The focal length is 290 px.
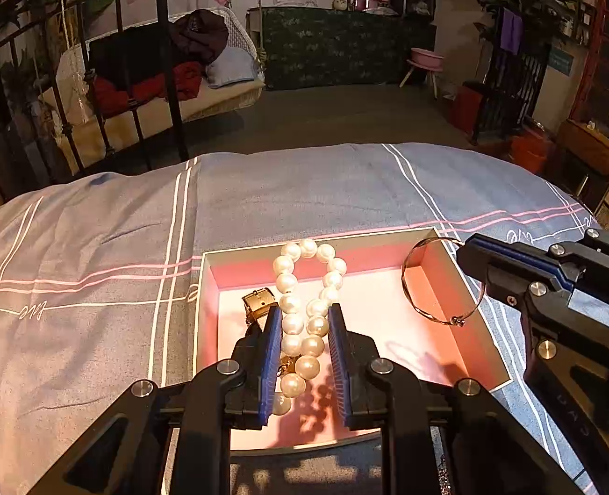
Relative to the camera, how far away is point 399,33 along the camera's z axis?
83.04 inches

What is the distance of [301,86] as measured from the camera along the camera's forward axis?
216.6 cm

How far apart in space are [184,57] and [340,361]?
5.176ft

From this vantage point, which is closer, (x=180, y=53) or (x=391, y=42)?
(x=180, y=53)

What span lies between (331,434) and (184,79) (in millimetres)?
1448

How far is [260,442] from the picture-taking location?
165 mm

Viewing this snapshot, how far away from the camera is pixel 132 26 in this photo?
1050 millimetres

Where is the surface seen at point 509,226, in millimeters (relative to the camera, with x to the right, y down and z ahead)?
(267, -26, 305)

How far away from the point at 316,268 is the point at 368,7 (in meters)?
3.12

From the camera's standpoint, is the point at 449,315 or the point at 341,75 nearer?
the point at 449,315

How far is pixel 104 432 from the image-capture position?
47 millimetres

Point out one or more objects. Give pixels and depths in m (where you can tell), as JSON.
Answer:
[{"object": "pearl bracelet", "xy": [306, 294]}, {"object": "tan strap", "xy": [260, 301], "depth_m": 0.180}, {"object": "thin metal bangle", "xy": [442, 283]}]

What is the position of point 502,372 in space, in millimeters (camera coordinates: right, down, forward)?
(134, 86, 147)

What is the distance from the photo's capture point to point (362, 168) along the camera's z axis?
0.39 metres

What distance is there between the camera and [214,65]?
120.6 cm

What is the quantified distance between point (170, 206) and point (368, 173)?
0.27 meters

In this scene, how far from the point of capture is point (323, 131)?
63.79 inches
